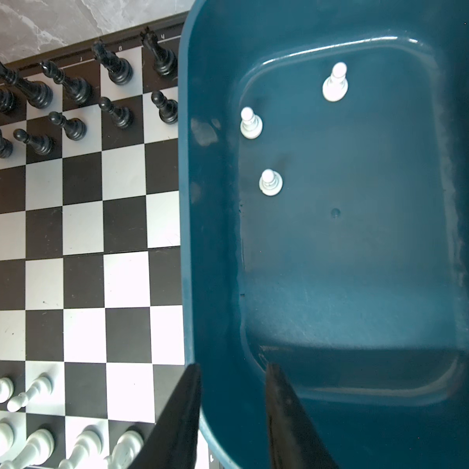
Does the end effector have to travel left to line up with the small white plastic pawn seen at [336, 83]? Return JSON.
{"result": false}

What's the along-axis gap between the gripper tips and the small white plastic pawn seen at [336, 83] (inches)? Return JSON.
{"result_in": 5.0}

